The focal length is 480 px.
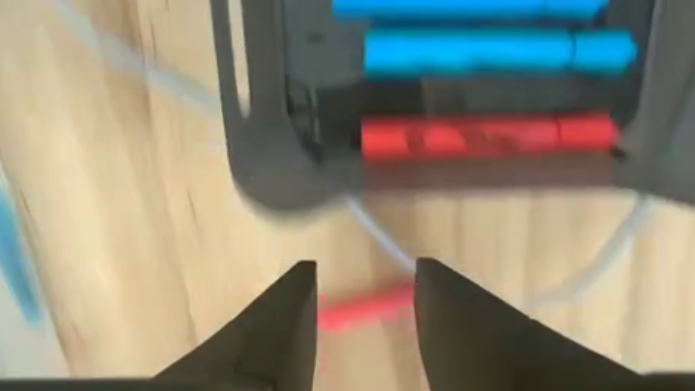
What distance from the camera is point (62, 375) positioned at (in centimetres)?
30.1

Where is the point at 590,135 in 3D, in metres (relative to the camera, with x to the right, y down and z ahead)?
(0.117, -0.029, 0.235)

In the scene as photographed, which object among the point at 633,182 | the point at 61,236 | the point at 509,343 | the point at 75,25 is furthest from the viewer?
the point at 61,236

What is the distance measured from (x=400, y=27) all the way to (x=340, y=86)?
4.1 centimetres

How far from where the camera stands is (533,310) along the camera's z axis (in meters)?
0.280

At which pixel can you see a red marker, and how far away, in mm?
(362,309), 274 mm

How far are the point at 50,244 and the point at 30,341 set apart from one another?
7.4 centimetres

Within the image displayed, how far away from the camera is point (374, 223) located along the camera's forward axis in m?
0.266

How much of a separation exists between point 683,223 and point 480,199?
110 mm

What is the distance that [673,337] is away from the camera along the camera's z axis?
0.930 feet

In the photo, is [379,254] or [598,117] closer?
[598,117]

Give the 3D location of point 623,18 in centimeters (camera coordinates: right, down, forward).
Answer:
(12.9, -8.3, 22.9)

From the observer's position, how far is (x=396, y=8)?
21.5 cm

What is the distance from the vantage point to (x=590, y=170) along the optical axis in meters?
0.220

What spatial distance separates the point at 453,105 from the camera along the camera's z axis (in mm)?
243

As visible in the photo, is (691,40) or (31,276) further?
(31,276)

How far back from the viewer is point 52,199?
0.873 ft

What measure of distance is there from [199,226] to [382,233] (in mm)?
104
